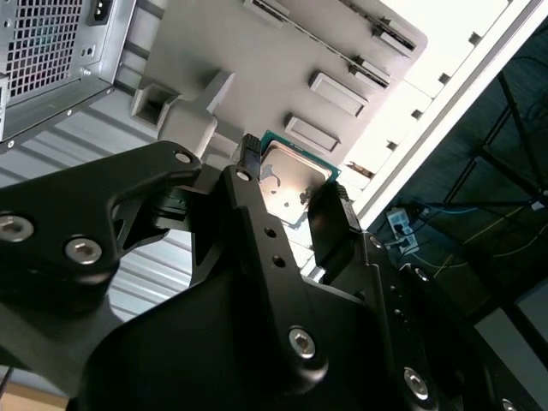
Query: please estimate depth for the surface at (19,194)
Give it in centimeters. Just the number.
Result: 6.6
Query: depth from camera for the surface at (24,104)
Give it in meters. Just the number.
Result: 0.220
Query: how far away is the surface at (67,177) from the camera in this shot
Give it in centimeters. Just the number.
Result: 7.6
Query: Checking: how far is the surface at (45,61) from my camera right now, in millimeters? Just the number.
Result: 227
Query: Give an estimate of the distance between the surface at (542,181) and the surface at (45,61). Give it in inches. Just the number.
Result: 46.1
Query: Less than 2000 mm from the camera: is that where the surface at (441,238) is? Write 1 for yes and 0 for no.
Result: 1
